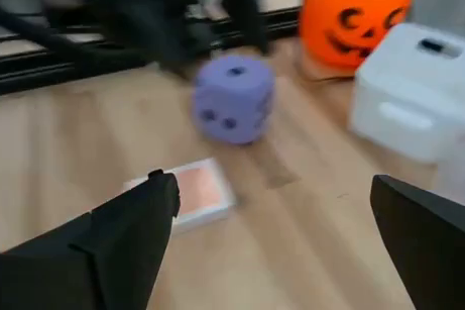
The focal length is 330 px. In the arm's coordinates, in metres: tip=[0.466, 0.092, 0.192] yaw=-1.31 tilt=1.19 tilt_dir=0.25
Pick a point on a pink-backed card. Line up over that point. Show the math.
Pink-backed card: pixel (199, 193)
Spot straight below the gripper: below the image
Offset right in the image ≈ -0.051 m
Offset up in the image ≈ 0.133 m
Image right, in the arm's axes = (cos(yaw), sin(yaw)) = (cos(-1.31), sin(-1.31)) = (0.258, -0.966)
Image up, in the arm's axes = (-sin(yaw), cos(yaw)) = (0.966, 0.258)
Move = offset right × image right + offset up × image up = -0.051 × (0.258, -0.966) + 0.133 × (0.966, 0.258) = (0.115, 0.084) m
New position = tip + move = (0.466, 0.092) + (0.115, 0.084) = (0.581, 0.176) m
Distance to move = √(0.115² + 0.084²) = 0.142 m
Lined up before the move (within 0.02 m)? 0.142 ≥ 0.02, so no
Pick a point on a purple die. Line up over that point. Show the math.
Purple die: pixel (235, 99)
Spot straight below the gripper: below the image
Offset right in the image ≈ -0.017 m
Offset up in the image ≈ 0.218 m
Image right, in the arm's axes = (cos(yaw), sin(yaw)) = (cos(-1.31), sin(-1.31)) = (0.258, -0.966)
Image up, in the arm's axes = (-sin(yaw), cos(yaw)) = (0.966, 0.258)
Move = offset right × image right + offset up × image up = -0.017 × (0.258, -0.966) + 0.218 × (0.966, 0.258) = (0.206, 0.073) m
New position = tip + move = (0.466, 0.092) + (0.206, 0.073) = (0.672, 0.165) m
Distance to move = √(0.206² + 0.073²) = 0.219 m
Lined up before the move (within 0.02 m)? 0.219 ≥ 0.02, so no
